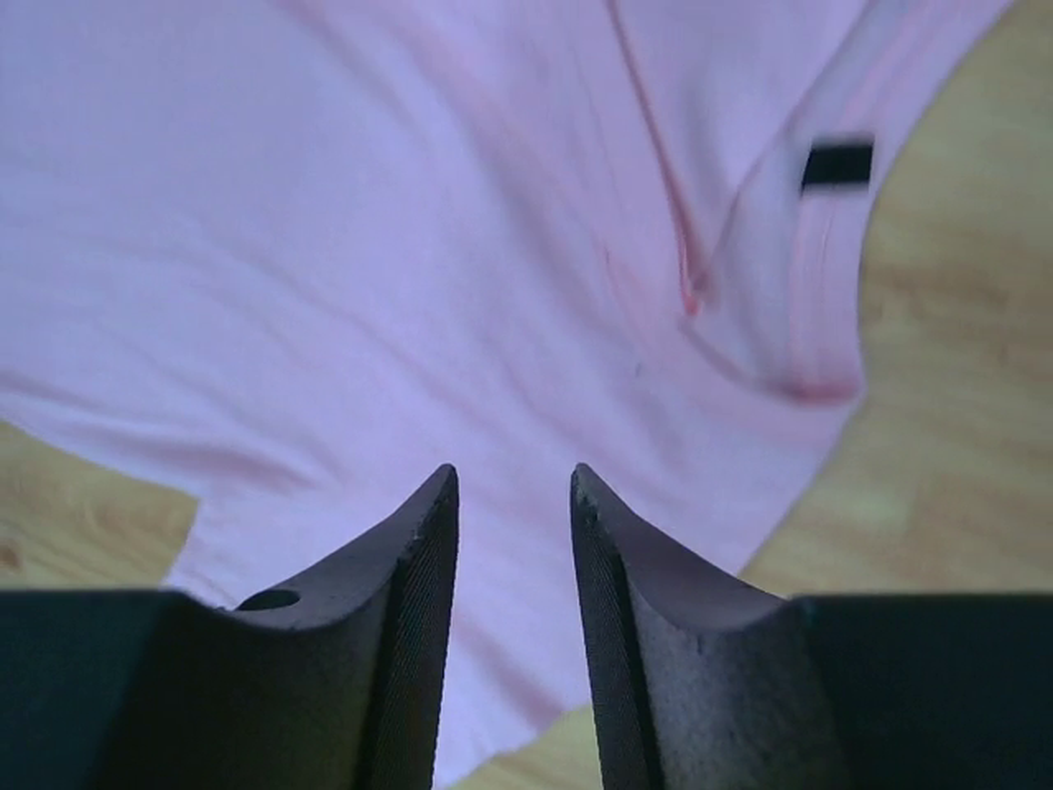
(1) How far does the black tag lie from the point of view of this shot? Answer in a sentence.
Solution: The black tag appears at a camera distance of 21.3 cm.
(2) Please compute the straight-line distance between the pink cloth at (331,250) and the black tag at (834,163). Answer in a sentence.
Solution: The direct distance between the pink cloth at (331,250) and the black tag at (834,163) works out to 19.3 cm.
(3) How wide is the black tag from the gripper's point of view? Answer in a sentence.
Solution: From the image, the width of the black tag is estimated at 1.4 cm.
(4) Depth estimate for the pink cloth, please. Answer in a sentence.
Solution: The depth at the pink cloth is 26.6 cm.
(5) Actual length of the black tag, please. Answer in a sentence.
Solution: A ruler laid along the black tag would read about 2.1 cm.
